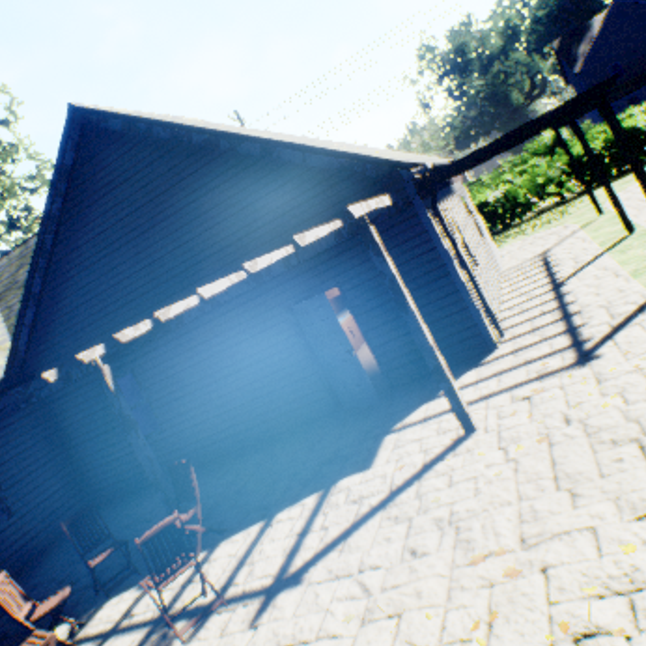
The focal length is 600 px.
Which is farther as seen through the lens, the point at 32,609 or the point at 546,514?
the point at 32,609

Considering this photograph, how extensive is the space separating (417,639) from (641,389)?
372 cm

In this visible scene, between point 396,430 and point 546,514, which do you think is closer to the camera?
point 546,514

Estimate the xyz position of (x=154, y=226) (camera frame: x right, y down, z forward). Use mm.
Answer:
(-3516, -2016, 11929)

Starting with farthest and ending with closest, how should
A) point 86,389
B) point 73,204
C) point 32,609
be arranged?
point 86,389 > point 73,204 > point 32,609

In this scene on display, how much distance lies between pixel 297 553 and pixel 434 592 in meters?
2.20

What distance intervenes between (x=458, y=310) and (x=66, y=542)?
9208mm

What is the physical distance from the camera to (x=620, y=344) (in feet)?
26.9

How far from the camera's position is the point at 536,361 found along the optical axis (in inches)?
359

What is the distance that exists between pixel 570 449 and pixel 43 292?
1134 centimetres

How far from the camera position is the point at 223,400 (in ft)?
41.0

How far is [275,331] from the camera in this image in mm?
11761

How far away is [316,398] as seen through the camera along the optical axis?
1188 centimetres

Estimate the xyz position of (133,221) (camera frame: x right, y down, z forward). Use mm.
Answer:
(-3988, -2156, 12030)

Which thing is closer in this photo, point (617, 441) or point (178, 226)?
point (617, 441)

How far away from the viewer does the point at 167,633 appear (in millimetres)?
6648

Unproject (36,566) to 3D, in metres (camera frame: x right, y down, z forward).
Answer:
(-5.67, 4.72, 11.81)

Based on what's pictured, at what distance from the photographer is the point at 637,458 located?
557 centimetres

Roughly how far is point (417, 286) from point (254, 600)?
6.05 m

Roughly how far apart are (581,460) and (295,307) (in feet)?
21.0

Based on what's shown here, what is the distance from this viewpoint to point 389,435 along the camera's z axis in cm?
915

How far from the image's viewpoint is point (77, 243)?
41.2 feet

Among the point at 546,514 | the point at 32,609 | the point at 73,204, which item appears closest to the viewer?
the point at 546,514
